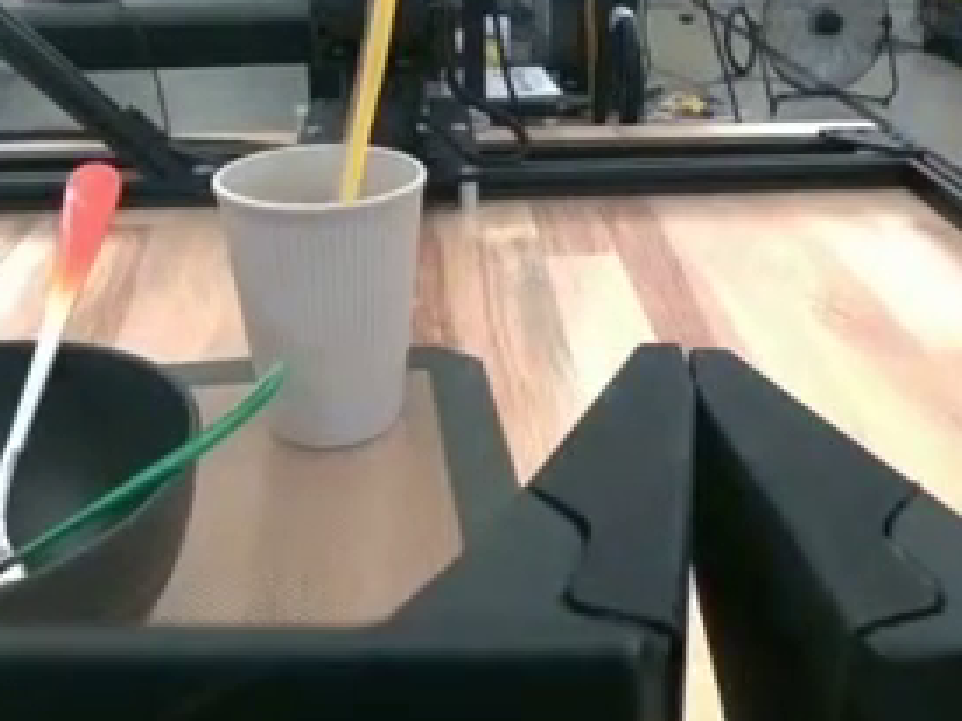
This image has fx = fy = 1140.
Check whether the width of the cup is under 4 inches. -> yes
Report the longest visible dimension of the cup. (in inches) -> About 4.9 inches, I think.
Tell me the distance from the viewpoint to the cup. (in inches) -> 16.5 inches or so.
